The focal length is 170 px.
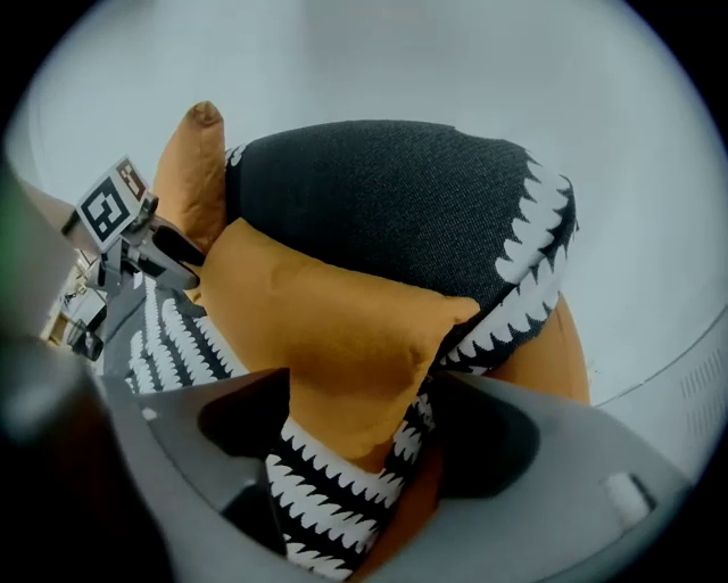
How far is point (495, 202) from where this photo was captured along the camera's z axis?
110 mm

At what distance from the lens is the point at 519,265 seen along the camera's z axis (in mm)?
116

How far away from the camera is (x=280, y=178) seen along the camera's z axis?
0.209 m

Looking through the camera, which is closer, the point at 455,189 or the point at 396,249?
the point at 455,189

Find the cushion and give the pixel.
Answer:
(329, 329)

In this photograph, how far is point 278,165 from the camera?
0.672 feet

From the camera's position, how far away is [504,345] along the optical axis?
0.122 meters

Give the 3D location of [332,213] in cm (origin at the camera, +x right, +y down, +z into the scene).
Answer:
(-3.4, -8.7, 18.7)

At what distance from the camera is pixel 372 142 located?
0.143m

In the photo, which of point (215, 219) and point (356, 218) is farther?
point (215, 219)

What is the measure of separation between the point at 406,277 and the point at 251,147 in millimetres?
350

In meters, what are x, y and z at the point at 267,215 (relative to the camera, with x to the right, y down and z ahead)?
(-0.149, -0.117, 0.242)

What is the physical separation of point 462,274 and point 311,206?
18.8 cm

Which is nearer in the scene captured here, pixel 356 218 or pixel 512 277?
pixel 512 277

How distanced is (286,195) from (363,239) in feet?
0.457

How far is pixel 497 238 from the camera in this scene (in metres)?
0.118

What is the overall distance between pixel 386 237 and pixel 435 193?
0.201 feet

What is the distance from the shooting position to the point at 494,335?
0.130 m
